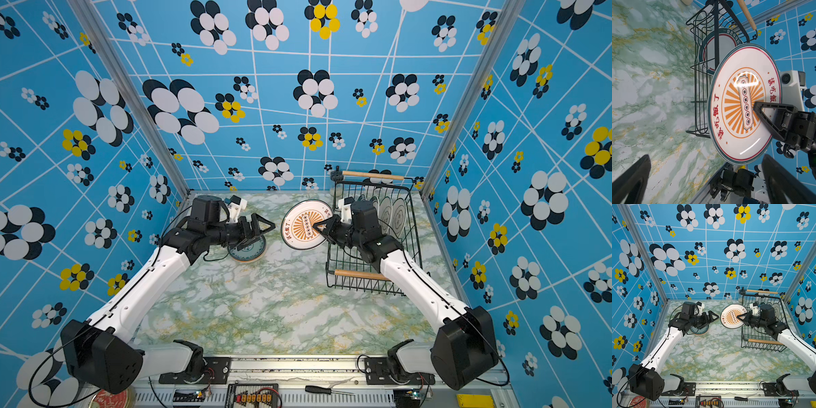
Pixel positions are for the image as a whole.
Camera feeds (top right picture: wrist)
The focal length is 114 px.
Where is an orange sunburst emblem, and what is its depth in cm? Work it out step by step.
Pixel: (738, 109)
Endpoints: (735, 136), (750, 68)
Apparent span = √((750 - 735)² + (136 - 68)²) = 70 px
Real span ≈ 10.8 cm
Distance from the camera = focal length · real span / apparent span = 114 · 10.8 / 70 = 17.6 cm
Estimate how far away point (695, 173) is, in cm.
43.3
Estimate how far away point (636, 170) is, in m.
0.078
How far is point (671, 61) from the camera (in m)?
0.388
